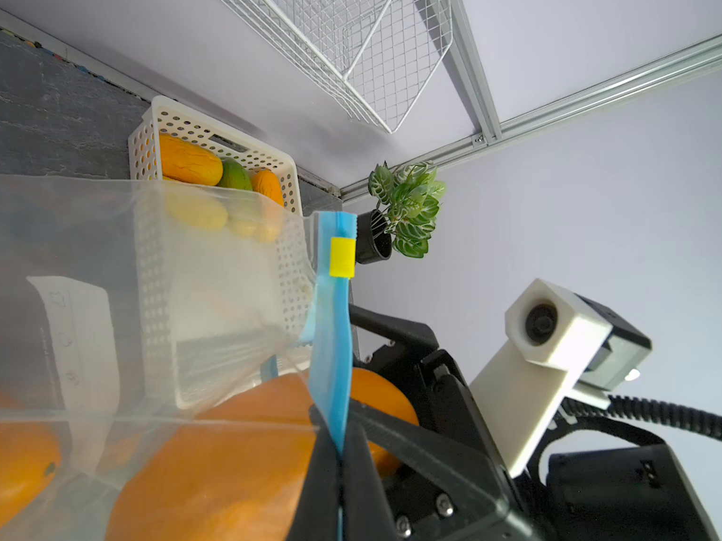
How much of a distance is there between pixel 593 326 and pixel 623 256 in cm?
65.8

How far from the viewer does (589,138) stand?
67.2 centimetres

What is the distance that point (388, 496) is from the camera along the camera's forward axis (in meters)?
0.126

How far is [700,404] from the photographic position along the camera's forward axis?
1.934ft

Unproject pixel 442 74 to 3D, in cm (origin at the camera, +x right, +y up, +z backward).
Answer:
(13.5, 30.9, -54.5)

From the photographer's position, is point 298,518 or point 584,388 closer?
point 298,518

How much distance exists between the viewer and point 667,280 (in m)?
0.614

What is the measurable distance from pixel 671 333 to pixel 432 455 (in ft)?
2.345

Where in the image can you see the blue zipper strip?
(333,357)

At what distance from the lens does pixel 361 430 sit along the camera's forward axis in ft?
0.287

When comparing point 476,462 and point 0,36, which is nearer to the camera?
point 476,462

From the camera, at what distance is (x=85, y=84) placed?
34.9 centimetres

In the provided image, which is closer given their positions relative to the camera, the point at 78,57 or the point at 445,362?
the point at 445,362

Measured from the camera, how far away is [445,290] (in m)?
0.774

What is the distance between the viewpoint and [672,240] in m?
0.615

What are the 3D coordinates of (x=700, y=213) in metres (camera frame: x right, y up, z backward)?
(0.578, 0.093, -0.601)

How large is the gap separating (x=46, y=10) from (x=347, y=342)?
1.624 ft

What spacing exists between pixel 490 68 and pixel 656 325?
0.513m
